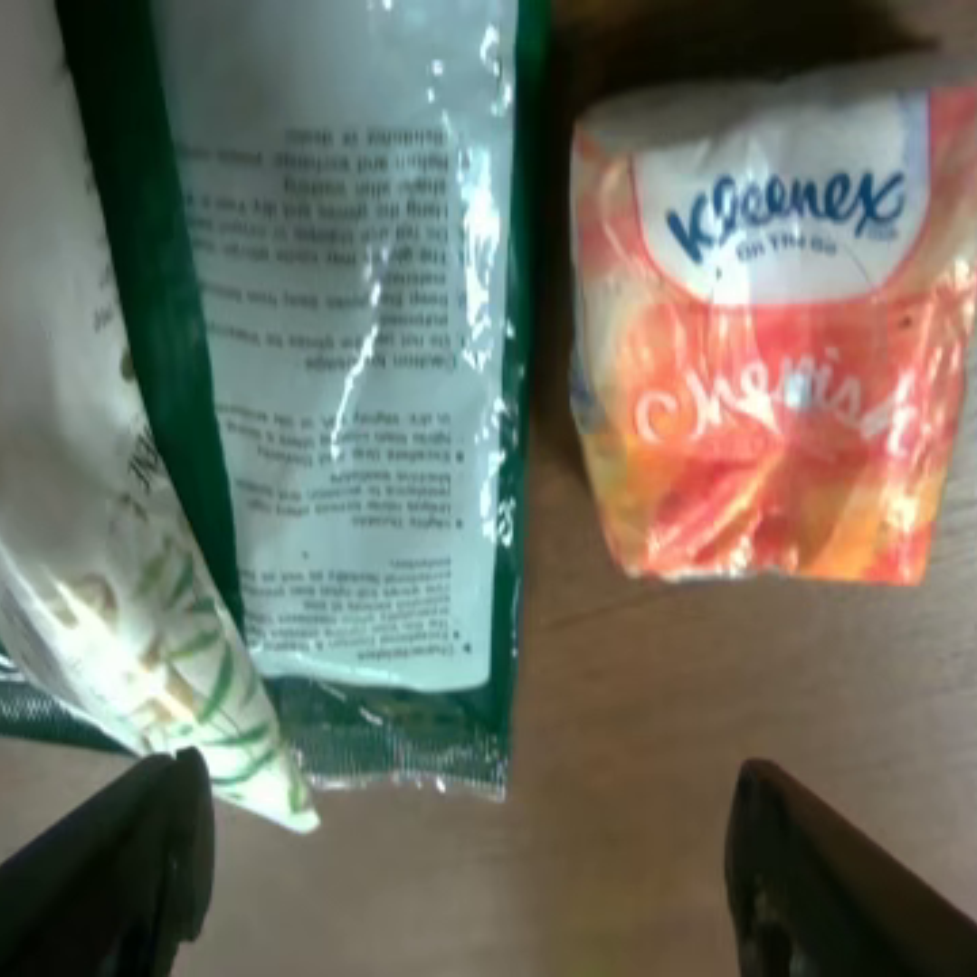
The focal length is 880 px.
**Question:** From the camera's view, which way should the gripper move to reach the white pouch: right or left?
**Answer:** left

**Question:** Could a small leftward step, from the camera's view, help line the gripper up with the white pouch?
**Answer:** yes

**Question:** To centre the orange Kleenex pack, which direction would be counterproductive to pan, right or left?
**Answer:** left

**Question:** From the camera's view, which side of the orange Kleenex pack faces away from the dark green packet at (373, 354), right or left, so a sideways reach there won't hit the dark green packet at (373, 354)?
**Answer:** right

**Question:** Printing this photo line by line beginning at the top, would the dark green packet at (373, 354) start printing earlier than the white pouch?
**Answer:** yes

